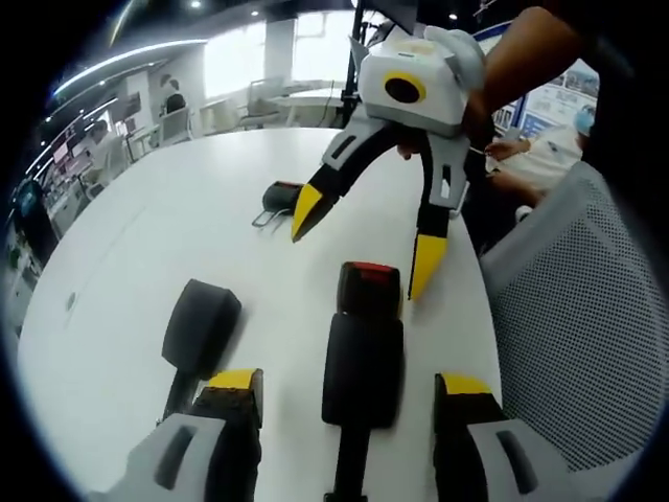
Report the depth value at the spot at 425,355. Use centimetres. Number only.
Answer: 16.2
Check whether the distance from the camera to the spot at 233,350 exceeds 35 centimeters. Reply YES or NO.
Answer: NO
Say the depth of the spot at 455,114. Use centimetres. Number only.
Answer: 10.7
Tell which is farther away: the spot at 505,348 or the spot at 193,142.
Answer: spot at 193,142
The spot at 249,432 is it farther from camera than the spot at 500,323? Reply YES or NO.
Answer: NO
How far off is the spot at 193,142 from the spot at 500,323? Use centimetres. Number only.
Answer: 99.3
